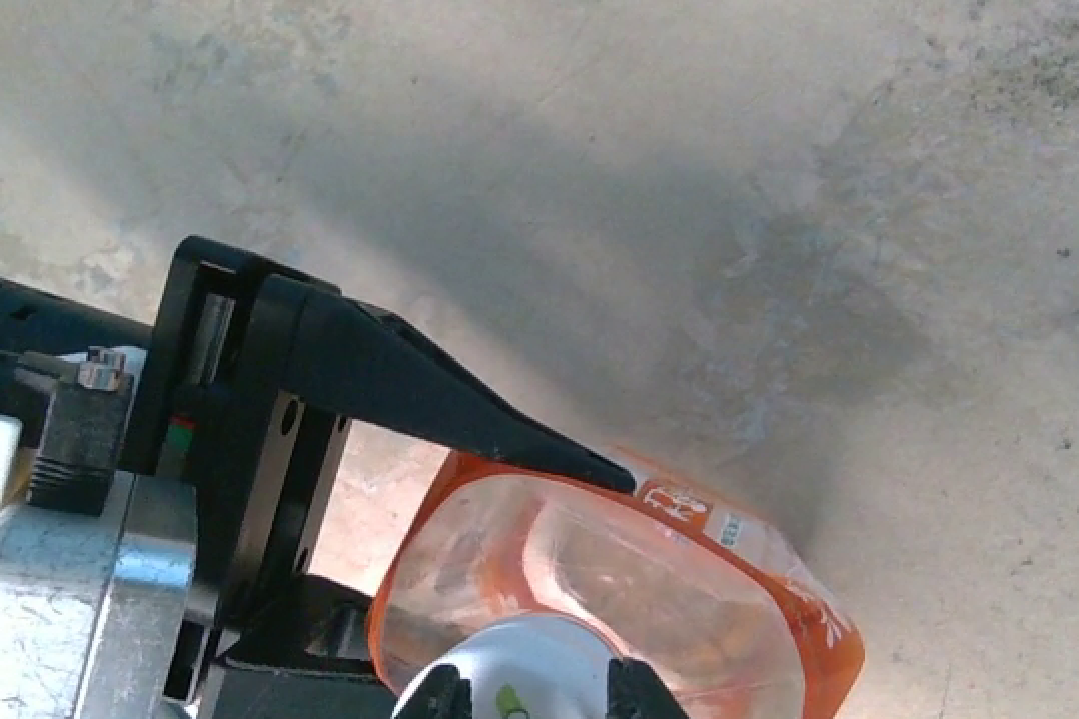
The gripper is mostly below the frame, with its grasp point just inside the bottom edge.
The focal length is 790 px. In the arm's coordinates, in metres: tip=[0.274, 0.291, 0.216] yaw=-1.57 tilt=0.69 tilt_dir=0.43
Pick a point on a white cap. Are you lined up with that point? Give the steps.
White cap: at (535, 669)
Where the gripper would land if lowered vertically: (540, 703)
Offset right in the image ≈ -0.001 m
Offset up in the image ≈ 0.004 m
Image right, in the arm's axes = (cos(yaw), sin(yaw)) = (cos(-1.57), sin(-1.57)) = (0.001, -1.000)
Image up, in the arm's axes = (-sin(yaw), cos(yaw)) = (1.000, 0.001)
Move = offset right × image right + offset up × image up = -0.001 × (0.001, -1.000) + 0.004 × (1.000, 0.001) = (0.004, 0.001) m
Target = tip + move = (0.274, 0.291) + (0.004, 0.001) = (0.278, 0.292) m
Length of the move = √(0.004² + 0.001²) = 0.004 m
Lined up (within 0.02 m)? 0.004 < 0.02, so yes
